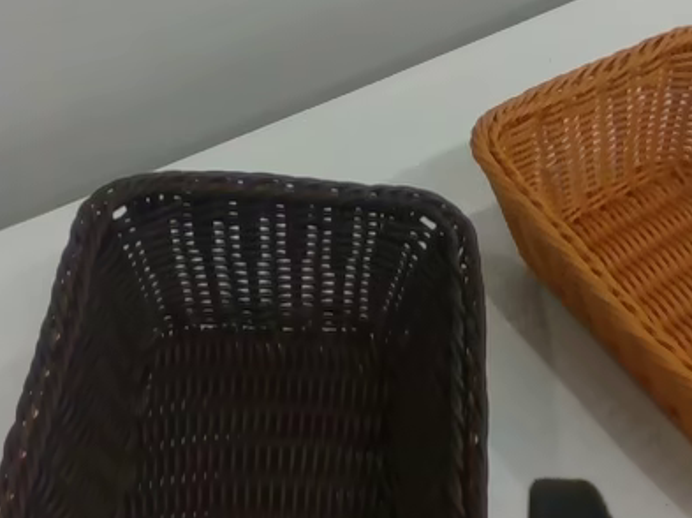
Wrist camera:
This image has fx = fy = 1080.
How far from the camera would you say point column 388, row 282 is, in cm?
59.8 cm
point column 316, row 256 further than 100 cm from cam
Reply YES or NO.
NO
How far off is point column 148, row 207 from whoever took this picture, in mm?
564 mm
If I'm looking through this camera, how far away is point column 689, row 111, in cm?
69.5 cm
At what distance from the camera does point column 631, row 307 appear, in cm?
53.6 cm
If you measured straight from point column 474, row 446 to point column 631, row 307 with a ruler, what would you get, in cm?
13.1 cm
